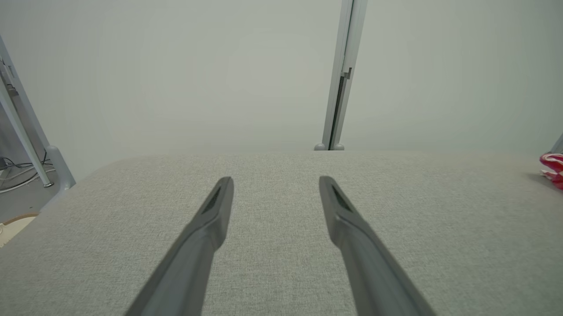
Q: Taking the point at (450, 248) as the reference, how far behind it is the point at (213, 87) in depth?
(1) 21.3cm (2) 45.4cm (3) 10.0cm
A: (2) 45.4cm
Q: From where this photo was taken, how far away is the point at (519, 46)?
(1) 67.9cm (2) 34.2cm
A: (1) 67.9cm
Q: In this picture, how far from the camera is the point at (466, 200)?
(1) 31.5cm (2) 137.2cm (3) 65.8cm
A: (1) 31.5cm
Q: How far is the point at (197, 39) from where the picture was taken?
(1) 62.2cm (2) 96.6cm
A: (1) 62.2cm
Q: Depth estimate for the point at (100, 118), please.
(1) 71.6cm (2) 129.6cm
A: (1) 71.6cm
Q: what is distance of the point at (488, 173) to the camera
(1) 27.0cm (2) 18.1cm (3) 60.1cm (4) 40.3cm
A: (4) 40.3cm
